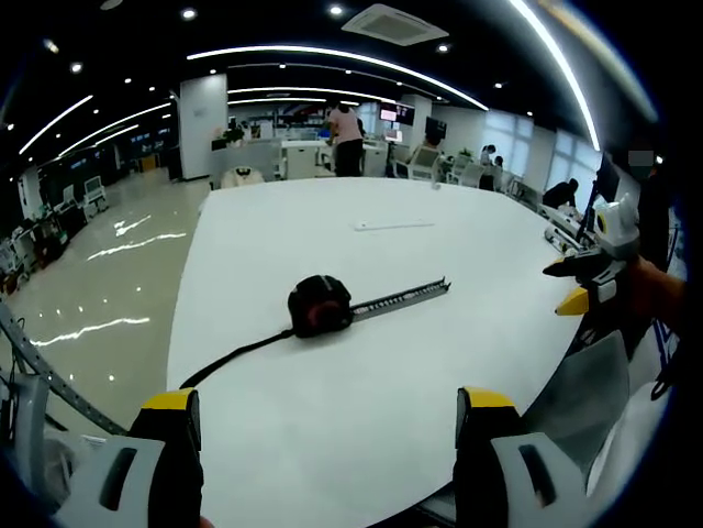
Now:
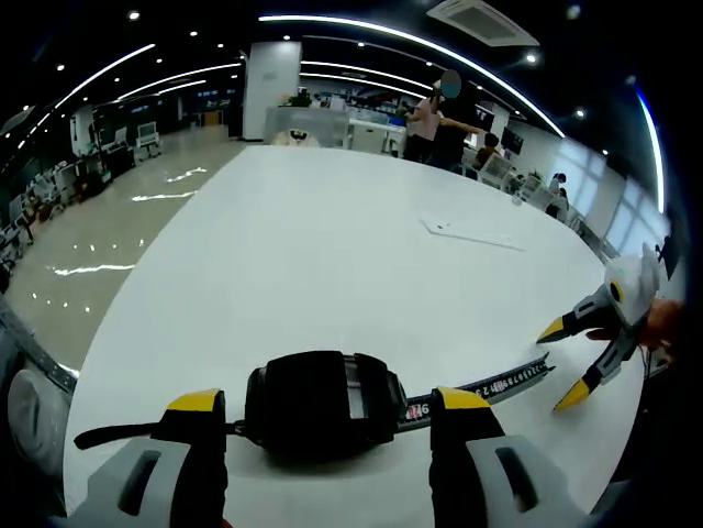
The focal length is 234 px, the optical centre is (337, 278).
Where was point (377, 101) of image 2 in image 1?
[303, 116]
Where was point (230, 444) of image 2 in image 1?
[279, 344]
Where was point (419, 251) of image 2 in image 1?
[350, 242]
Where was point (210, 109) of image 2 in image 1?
[146, 153]
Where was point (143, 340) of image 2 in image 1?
[209, 319]
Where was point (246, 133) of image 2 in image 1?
[186, 173]
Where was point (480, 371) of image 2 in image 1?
[397, 292]
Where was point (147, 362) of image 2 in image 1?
[217, 327]
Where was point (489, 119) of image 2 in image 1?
[410, 113]
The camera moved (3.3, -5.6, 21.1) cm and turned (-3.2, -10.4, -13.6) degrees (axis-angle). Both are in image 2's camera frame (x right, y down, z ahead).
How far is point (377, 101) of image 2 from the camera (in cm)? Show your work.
Same point in image 1: (303, 116)
Lens distortion: too large to triangulate
Depth ~ 476.7 cm
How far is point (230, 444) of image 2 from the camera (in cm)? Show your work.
Same point in image 1: (279, 344)
Lens distortion: too large to triangulate
Depth ~ 12.1 cm
